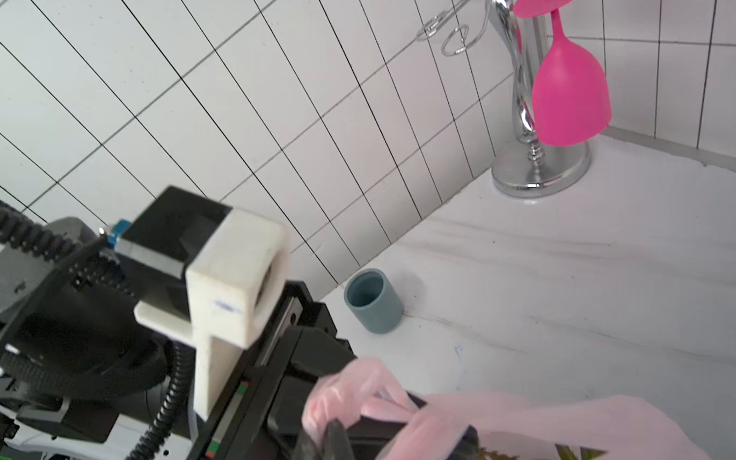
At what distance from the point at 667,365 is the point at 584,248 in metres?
0.168

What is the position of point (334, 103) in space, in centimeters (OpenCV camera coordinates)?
(-5.9, -19.5, 59.9)

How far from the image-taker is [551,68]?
0.471m

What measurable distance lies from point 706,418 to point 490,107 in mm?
545

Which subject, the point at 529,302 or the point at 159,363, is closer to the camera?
the point at 159,363

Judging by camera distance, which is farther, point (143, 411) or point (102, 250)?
point (143, 411)

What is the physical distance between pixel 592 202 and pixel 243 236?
0.614 meters

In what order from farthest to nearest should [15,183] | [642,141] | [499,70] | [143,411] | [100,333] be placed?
[499,70] > [642,141] > [15,183] > [143,411] > [100,333]

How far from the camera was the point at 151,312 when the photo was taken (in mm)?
115

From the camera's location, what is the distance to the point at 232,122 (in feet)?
1.755

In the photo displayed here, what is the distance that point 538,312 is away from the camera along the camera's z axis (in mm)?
513

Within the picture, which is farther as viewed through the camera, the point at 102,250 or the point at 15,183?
the point at 15,183

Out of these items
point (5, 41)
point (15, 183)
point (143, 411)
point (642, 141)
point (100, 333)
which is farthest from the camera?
point (642, 141)

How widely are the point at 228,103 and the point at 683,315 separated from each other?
0.619 metres

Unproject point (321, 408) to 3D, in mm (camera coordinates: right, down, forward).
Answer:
(-13, 46, 98)

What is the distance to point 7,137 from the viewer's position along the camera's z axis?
0.409 m

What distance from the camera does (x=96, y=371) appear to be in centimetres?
14.5

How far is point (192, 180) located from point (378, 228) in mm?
368

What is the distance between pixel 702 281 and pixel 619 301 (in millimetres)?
80

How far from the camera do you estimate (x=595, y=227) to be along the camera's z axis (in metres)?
0.566

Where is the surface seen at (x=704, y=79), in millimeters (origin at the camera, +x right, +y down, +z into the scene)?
(431, -182, 538)

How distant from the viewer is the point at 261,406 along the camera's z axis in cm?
14.2

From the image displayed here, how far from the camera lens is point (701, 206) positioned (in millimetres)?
522
